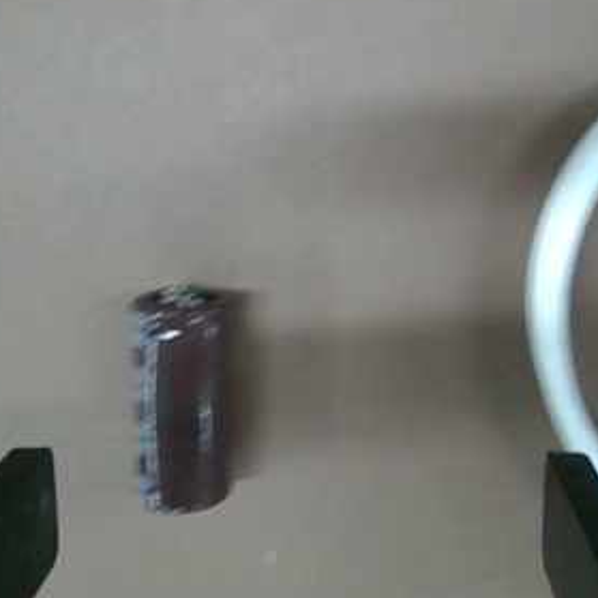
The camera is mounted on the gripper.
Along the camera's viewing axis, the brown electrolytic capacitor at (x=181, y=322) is 244 millimetres out.
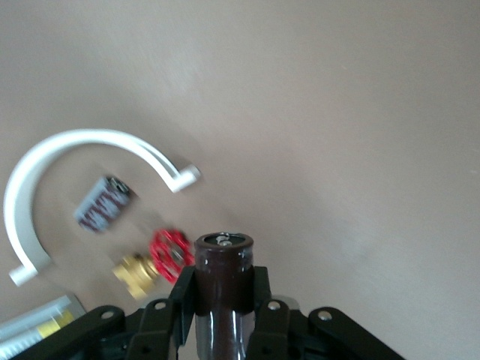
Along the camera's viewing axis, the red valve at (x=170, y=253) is 260 millimetres out.
